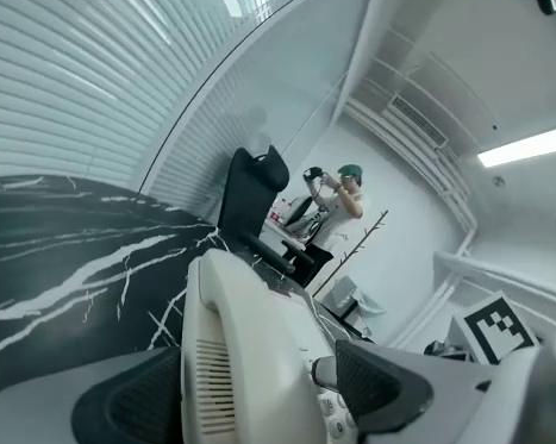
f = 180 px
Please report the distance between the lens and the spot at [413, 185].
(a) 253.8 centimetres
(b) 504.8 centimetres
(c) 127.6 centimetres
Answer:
(a)
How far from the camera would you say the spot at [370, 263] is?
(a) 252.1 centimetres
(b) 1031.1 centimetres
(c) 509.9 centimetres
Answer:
(a)
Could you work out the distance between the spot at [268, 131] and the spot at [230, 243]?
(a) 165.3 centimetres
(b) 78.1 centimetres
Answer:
(b)
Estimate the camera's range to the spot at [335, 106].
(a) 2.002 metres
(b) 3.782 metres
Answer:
(a)
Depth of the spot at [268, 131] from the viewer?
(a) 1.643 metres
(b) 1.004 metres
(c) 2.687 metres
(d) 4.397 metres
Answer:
(b)
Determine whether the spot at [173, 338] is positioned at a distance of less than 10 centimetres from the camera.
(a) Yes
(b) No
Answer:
(b)
